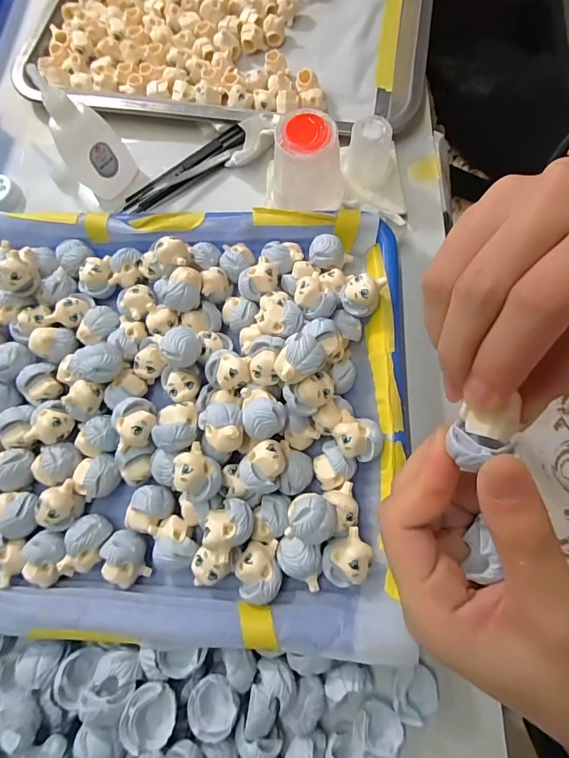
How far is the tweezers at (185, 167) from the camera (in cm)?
32.4
